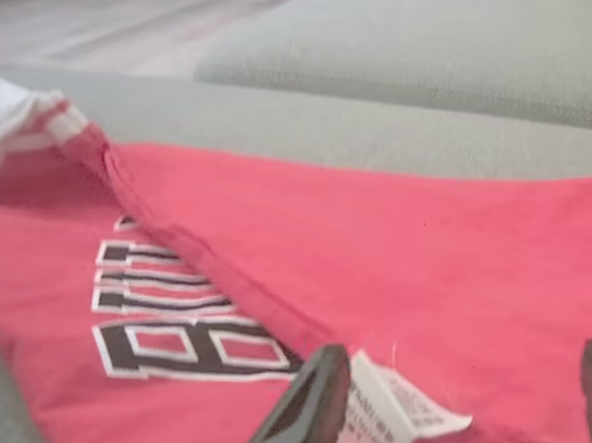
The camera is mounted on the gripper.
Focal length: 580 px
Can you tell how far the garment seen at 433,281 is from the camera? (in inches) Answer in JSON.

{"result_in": 8.3}

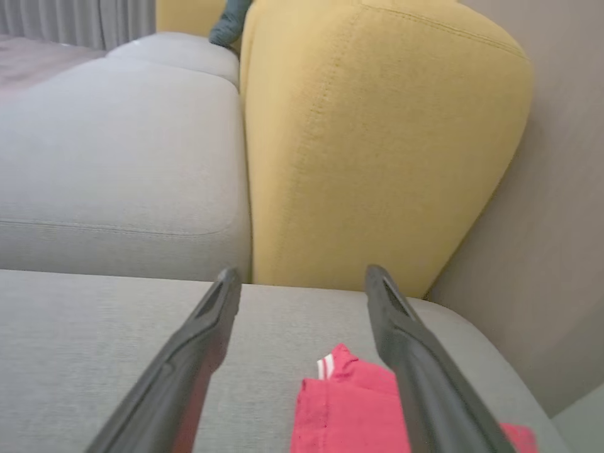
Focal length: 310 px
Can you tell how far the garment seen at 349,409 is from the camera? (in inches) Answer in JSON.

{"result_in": 8.5}

